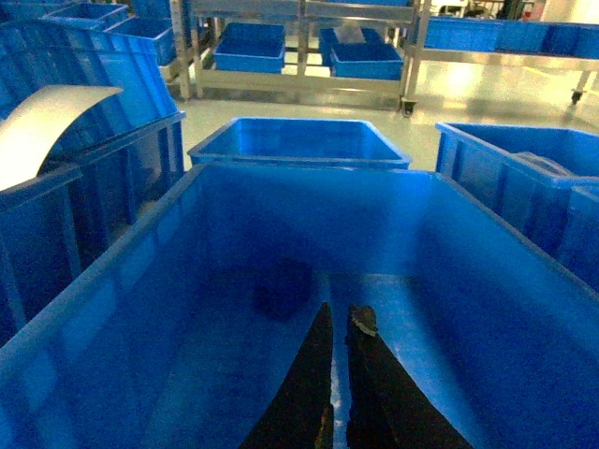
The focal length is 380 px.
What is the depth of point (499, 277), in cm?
32.6
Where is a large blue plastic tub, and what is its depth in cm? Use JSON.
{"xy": [510, 166], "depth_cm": 56.8}
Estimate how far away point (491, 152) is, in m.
0.625
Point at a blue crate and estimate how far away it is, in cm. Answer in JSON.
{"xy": [263, 140], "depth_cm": 89.9}
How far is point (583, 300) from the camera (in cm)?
23.3
